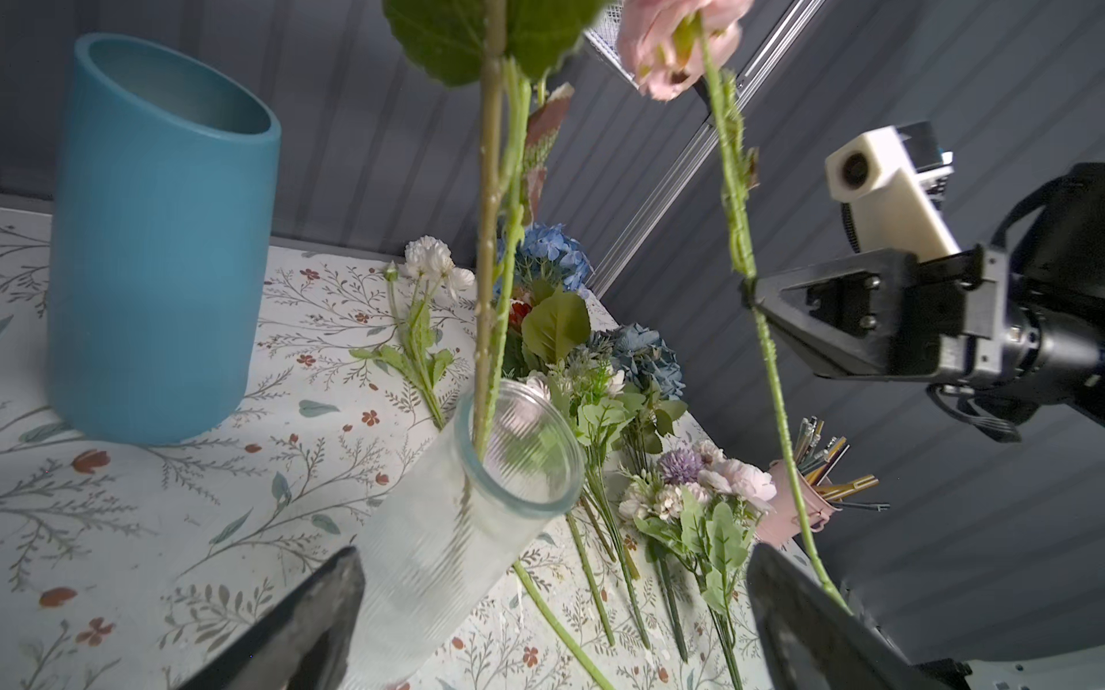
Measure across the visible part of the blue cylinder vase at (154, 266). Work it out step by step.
Actual size ≈ 21.8 cm
Opposite edges: (133, 442), (181, 53)
Size in the image = √((181 - 133)² + (442 - 53)²) = 392 px
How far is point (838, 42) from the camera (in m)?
0.661
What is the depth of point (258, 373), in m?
0.336
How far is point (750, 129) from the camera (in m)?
0.757
